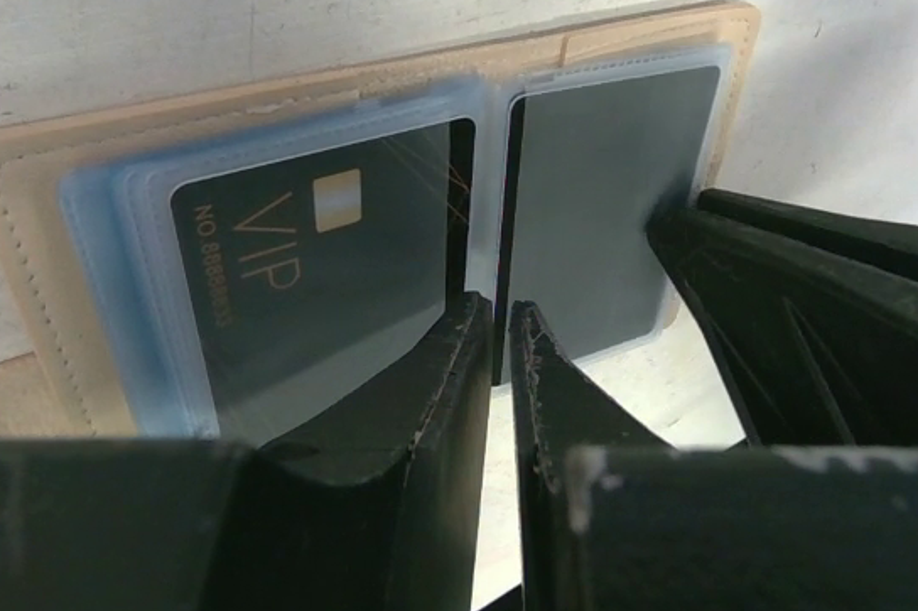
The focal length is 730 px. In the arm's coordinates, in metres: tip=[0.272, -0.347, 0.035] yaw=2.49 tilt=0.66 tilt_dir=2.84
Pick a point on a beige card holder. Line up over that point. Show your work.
Beige card holder: at (48, 394)
Going straight down, the gripper lands at: (459, 272)
Error right in the image ~ -0.078 m
Error up in the image ~ 0.006 m (as if seen from straight overhead; perspective puts the point's pixel below the landing spot)
Image right, in the arm's axes = (cos(yaw), sin(yaw)) = (cos(2.49), sin(2.49)) = (-0.795, 0.606)
Image up, in the arm's axes = (-sin(yaw), cos(yaw)) = (-0.606, -0.795)
Move = error right * image right + error up * image up = -0.078 * (-0.795, 0.606) + 0.006 * (-0.606, -0.795) = (0.058, -0.052) m
New position = tip + move = (0.272, -0.347) + (0.058, -0.052) = (0.330, -0.399) m
Distance to move = sqrt(0.058**2 + (-0.052)**2) = 0.078 m
Already lined up (within 0.02 m)? 0.078 >= 0.02, so no
